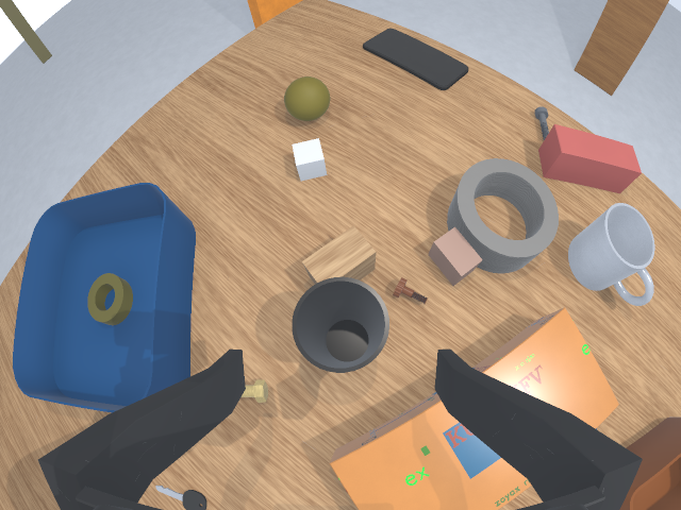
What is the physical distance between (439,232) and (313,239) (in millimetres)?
133

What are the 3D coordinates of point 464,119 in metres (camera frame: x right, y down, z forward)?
(0.160, -0.175, 0.409)

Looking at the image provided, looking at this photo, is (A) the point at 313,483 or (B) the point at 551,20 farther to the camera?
(B) the point at 551,20

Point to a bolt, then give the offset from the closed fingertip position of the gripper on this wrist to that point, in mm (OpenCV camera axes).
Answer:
(408, 291), offset (63, -25, 152)

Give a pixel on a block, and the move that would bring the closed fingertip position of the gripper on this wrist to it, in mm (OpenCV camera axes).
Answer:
[342,258], offset (2, -56, 131)

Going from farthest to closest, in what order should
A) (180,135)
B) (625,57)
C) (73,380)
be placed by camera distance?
(625,57), (180,135), (73,380)

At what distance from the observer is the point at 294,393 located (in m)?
0.308

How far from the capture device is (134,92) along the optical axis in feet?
4.554

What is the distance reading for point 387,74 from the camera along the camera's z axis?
0.446 meters

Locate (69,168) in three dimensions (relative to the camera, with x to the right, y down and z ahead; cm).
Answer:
(-126.2, -40.4, 125.6)

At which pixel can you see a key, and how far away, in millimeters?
[186, 498], 268 millimeters

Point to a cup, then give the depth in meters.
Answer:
(341, 324), 0.325 meters

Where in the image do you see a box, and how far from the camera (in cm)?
[450,454], 22.5 cm

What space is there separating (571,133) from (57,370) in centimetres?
68.8

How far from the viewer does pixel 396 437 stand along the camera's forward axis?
0.234 m

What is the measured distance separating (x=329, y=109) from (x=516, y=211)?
263 mm

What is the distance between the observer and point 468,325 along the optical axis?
319mm

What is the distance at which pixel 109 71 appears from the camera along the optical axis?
1508mm

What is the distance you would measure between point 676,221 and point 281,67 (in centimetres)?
63.1

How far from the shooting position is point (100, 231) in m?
0.386

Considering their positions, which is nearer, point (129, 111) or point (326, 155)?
point (326, 155)

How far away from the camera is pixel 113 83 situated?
1.452m
